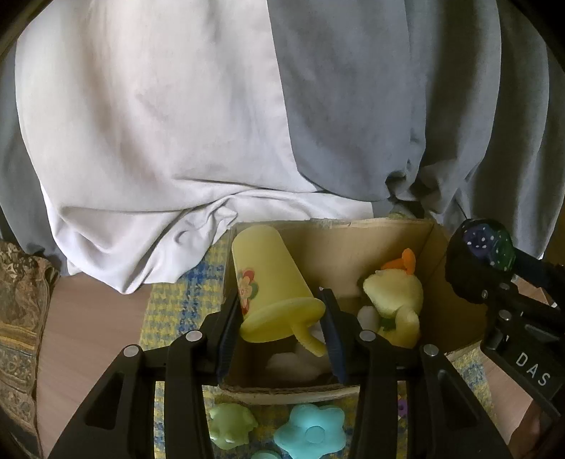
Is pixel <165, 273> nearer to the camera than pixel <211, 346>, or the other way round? pixel <211, 346>
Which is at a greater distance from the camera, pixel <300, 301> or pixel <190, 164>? pixel <190, 164>
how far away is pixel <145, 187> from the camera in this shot 10.1 inches
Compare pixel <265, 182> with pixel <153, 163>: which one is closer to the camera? pixel <153, 163>
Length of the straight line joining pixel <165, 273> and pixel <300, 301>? 12.2 inches
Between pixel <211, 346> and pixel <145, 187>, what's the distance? 10.4 inches
